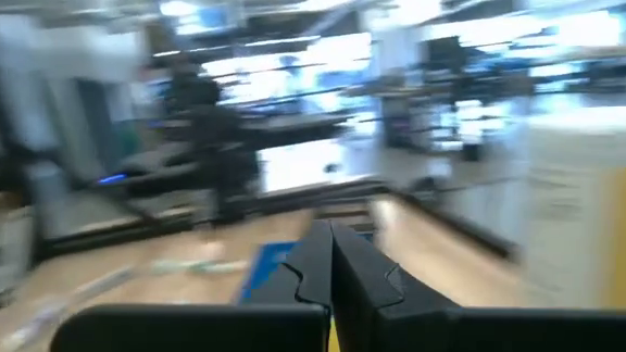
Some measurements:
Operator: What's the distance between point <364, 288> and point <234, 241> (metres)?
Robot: It comes to 0.605 metres.
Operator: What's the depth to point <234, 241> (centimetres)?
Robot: Roughly 64.6 centimetres from the viewpoint.
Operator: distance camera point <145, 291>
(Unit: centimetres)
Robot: Its depth is about 50.3 centimetres.
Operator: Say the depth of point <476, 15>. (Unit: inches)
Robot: Looks like 168.6 inches.
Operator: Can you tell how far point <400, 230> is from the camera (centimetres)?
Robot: Around 61.5 centimetres.
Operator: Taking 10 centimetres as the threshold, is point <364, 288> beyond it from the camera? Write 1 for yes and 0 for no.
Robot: 0
